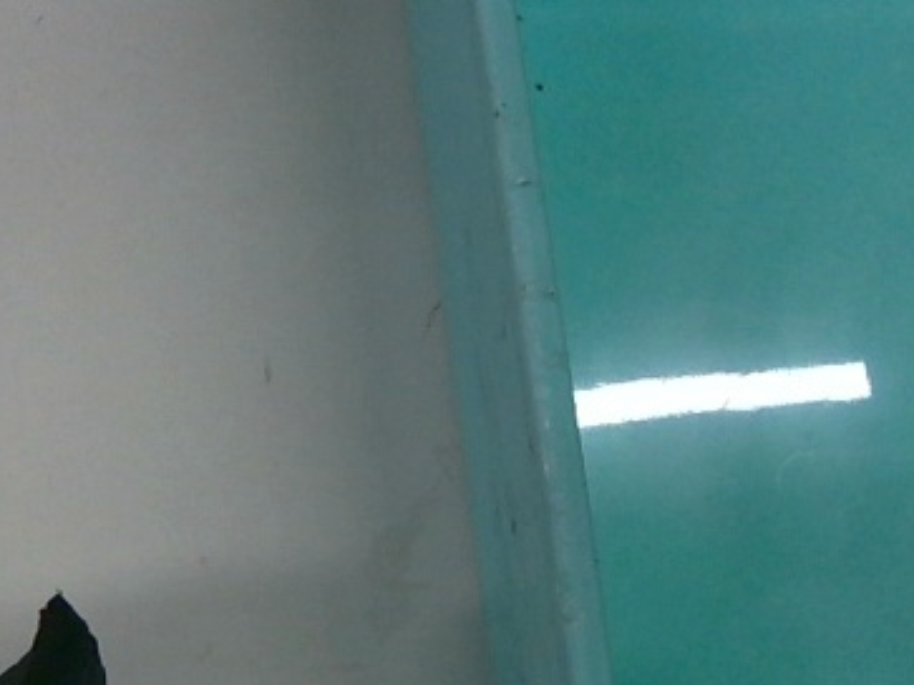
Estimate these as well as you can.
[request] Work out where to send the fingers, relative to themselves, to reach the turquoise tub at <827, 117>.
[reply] 7.1 cm to the right, 1.9 cm up and 13.8 cm forward to reach the turquoise tub at <827, 117>.
